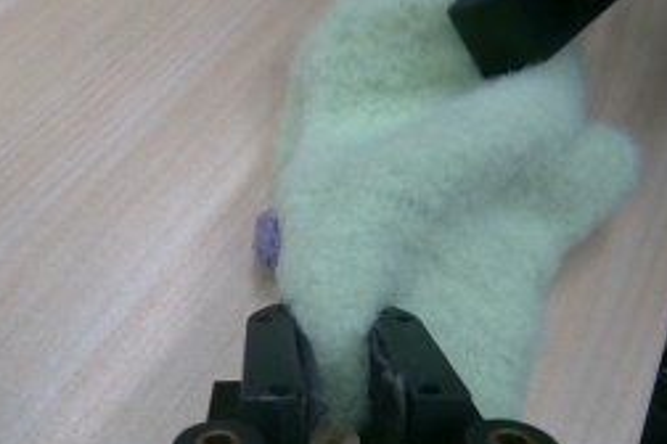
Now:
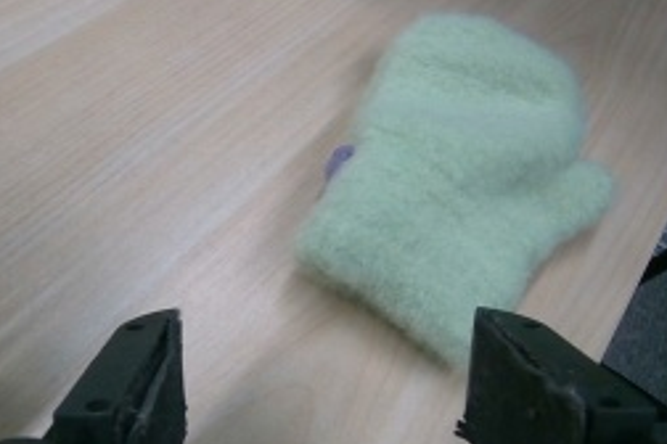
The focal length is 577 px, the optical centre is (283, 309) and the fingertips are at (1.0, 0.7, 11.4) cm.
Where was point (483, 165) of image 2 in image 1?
[463, 176]
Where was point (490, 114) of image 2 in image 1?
[459, 101]
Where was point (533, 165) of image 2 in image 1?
[530, 154]
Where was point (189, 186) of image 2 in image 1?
[67, 281]
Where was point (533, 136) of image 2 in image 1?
[525, 112]
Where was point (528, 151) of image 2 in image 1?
[520, 138]
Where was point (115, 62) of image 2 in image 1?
out of view
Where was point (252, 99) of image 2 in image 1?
[146, 144]
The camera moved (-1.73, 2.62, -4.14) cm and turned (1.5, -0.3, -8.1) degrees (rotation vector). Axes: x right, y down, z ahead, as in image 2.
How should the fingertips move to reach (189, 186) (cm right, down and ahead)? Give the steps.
Match in image 1: (67, 281)
Lens distortion: small
Corrected for the turn = (67, 281) rotated by (-1.5, 0.3, 8.1) degrees = (76, 266)
Parallax in x = 76 - 189 = -113 px
Pixels from centre = 76 - 283 = -207 px
Depth = (focal length · move right - pixels from centre · move ahead) / parallax = (577 · (-1.73) - (-207) · (-4.14)) / (-113) = (-998.21 - 856.98) / (-113) = -1855.19 / (-113) = 16.4 cm
Right of the camera = (x - centre x) · depth / focal length = (189 - 283) · 16.4 / 577 = -2.7 cm
Down from the camera = (y - centre y) · depth / focal length = (186 - 309) · 16.4 / 577 = -3.5 cm
Offset = (right, down, depth) - fingertips = (-2.7, -3.5, 16.4) - (1.0, 0.7, 11.4) = (-3.7, -4.2, 5.0) cm
Is that point where the fingertips would close? no
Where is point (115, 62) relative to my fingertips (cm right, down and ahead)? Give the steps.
Match in image 1: out of view, so can't triangulate
Depth ≈ 17.8 cm
Right of the camera = (x - centre x) · depth / focal length = (115 - 283) · 17.8 / 577 = -5.2 cm
Down from the camera = (y - centre y) · depth / focal length = (62 - 309) · 17.8 / 577 = -7.6 cm
Offset = (right, down, depth) - fingertips = (-5.2, -7.6, 17.8) - (1.0, 0.7, 11.4) = (-6.2, -8.3, 6.4) cm
Is that point where the fingertips would close? no
